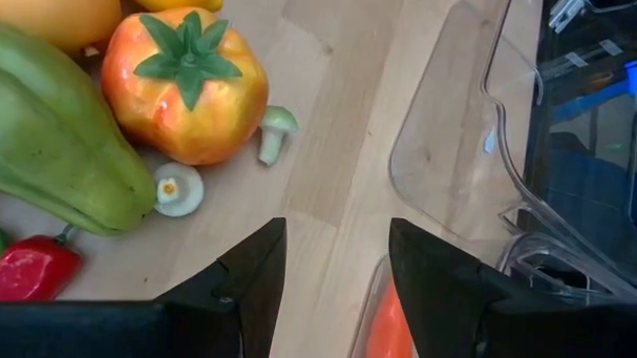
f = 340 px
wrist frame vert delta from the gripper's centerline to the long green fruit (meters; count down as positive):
-0.025
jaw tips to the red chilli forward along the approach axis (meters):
0.028
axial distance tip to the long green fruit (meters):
0.025
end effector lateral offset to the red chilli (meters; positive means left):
0.134
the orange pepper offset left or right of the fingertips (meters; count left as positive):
0.066
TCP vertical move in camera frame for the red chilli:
down
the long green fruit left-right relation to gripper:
left
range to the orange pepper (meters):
0.154
